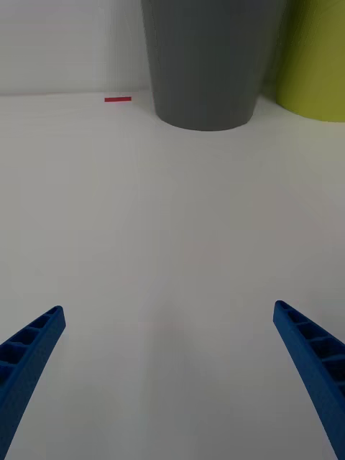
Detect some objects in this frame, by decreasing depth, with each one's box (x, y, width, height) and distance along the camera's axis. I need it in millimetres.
red tape strip: [104, 96, 28, 6], 480 mm
dark gray pot: [142, 0, 144, 131], 330 mm

